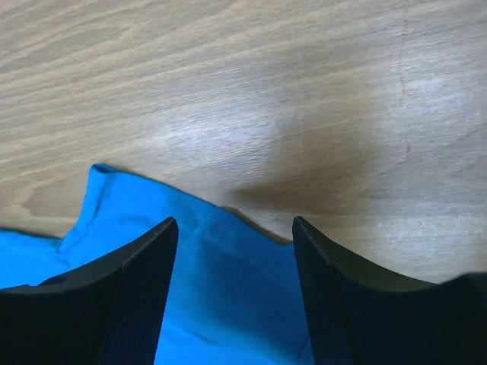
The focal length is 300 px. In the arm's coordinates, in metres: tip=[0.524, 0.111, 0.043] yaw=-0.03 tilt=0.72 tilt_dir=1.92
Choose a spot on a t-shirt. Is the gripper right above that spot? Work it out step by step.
T-shirt: at (236, 309)
Where the gripper would land: (247, 209)
Error right in the picture ≈ -0.008 m
Error up in the picture ≈ -0.065 m
Picture right, in the arm's axes = (cos(yaw), sin(yaw)) = (cos(-0.03), sin(-0.03)) = (1.000, -0.030)
Picture up, in the arm's axes = (-sin(yaw), cos(yaw)) = (0.030, 1.000)
Move = error right · picture right + error up · picture up = -0.008 · (1.000, -0.030) + (-0.065) · (0.030, 1.000) = (-0.010, -0.065) m
New position = tip + move = (0.524, 0.111) + (-0.010, -0.065) = (0.514, 0.046) m
Length of the move = √((-0.010)² + (-0.065)²) = 0.066 m
Lined up (within 0.02 m)? 0.066 ≥ 0.02, so no
